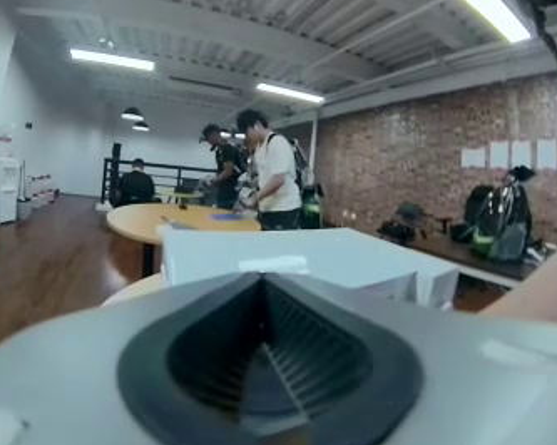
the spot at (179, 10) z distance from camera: 1.8m
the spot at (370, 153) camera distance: 3.7m
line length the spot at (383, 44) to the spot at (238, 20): 1.8m
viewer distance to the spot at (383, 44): 2.5m
